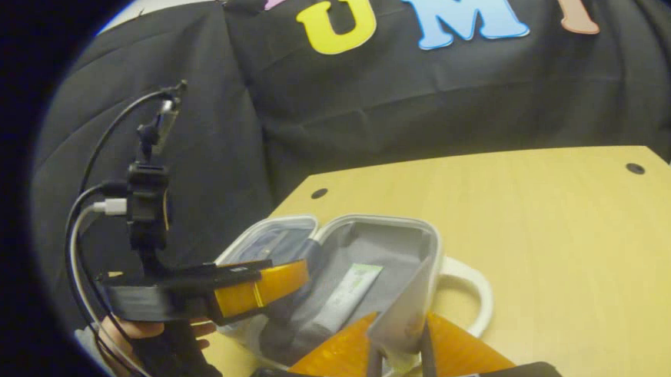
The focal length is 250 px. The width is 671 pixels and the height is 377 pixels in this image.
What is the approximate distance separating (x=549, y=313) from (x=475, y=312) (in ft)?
0.323

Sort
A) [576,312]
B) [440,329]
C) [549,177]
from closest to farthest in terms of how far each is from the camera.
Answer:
[440,329]
[576,312]
[549,177]

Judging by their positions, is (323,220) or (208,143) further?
(208,143)

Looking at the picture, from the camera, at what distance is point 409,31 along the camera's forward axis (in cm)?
61.0

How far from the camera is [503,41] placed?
47.2cm

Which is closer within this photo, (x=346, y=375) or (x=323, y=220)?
(x=346, y=375)

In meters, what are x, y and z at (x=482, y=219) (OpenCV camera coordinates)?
(0.255, 0.061, 0.371)

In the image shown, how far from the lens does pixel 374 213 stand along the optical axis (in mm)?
534

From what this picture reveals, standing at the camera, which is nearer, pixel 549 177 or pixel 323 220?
pixel 549 177

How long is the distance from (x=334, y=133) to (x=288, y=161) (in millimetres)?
304

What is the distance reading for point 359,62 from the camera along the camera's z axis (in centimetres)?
74.7

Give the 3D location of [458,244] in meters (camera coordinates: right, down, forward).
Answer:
(0.193, 0.101, 0.345)

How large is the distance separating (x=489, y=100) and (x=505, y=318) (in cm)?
68.3

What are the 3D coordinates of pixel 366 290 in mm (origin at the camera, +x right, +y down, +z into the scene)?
(37, 162, 317)

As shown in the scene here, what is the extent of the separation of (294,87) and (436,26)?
0.589 metres

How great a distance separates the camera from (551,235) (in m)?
0.264

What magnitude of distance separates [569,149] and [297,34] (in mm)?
1049

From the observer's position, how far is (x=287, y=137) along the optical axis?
1.065 meters

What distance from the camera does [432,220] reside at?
0.428 m

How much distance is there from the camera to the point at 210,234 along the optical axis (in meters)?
1.001

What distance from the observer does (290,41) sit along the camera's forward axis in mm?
825

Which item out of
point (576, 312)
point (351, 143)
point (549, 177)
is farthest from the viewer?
point (351, 143)

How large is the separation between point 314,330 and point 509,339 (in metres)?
0.239
